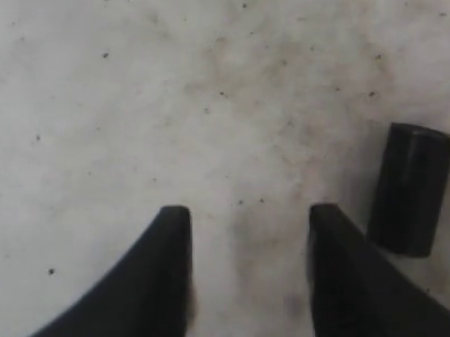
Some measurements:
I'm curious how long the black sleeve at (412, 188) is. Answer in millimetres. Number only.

35

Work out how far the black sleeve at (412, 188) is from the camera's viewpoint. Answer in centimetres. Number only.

14.4

